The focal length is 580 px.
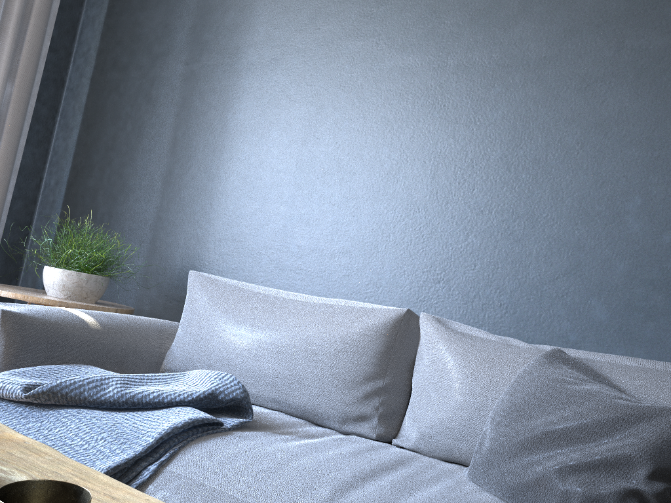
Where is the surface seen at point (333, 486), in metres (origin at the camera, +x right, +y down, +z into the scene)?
(0.00, 0.44, 1.14)

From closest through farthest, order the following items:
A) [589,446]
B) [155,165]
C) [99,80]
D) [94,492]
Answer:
[94,492] → [589,446] → [155,165] → [99,80]

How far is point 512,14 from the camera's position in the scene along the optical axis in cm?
198

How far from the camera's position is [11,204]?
9.59ft

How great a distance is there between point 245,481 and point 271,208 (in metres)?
1.34

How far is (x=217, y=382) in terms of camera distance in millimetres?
1465

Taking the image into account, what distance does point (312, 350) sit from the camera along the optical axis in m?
1.69

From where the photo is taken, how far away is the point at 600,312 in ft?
5.58

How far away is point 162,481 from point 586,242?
1343 mm

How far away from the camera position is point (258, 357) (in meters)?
1.75

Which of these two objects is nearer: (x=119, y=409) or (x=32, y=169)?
(x=119, y=409)

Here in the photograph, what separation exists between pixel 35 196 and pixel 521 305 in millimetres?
2513

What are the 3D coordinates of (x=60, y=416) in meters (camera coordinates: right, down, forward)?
(-0.64, 0.36, 1.34)

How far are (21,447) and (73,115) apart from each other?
2.81 meters

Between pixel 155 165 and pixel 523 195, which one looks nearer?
pixel 523 195

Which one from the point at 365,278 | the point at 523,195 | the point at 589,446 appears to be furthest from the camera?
the point at 365,278

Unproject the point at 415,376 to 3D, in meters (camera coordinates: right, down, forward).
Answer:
(0.22, 0.32, 1.62)

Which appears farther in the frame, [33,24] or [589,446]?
[33,24]

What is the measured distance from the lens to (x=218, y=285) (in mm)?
1978

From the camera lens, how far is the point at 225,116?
8.29 ft

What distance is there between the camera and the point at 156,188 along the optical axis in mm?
2651

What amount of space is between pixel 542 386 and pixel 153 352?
1.30 meters

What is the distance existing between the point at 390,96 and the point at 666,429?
4.98ft
